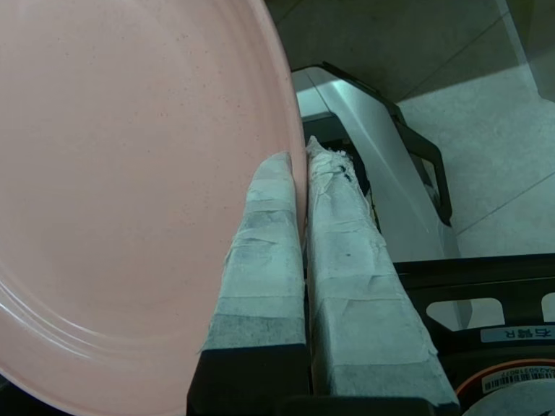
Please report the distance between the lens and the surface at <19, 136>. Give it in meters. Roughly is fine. 0.19 meters
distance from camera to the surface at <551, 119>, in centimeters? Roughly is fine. 99 centimeters
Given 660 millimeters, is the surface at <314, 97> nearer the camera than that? no
